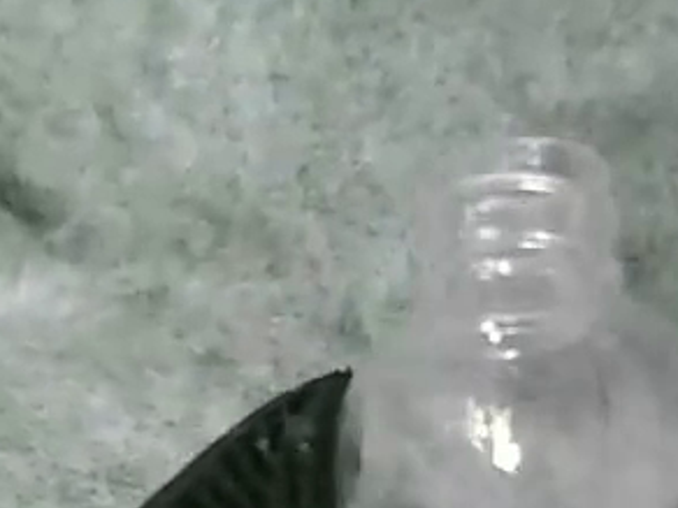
I need to know if point (358, 409) is closer than 30 cm to the camera. Reply YES or NO. Answer: YES
depth from camera for point (42, 441) Answer: 14.0 cm
From the camera, how far is point (365, 425)? Answer: 11.5 cm
Would you say point (254, 91) sits under 7 cm away from the camera? Reply YES or NO. Answer: NO
Is point (653, 330) nearer to the point the photo was taken from than point (205, 437)? Reply YES or NO. Answer: YES
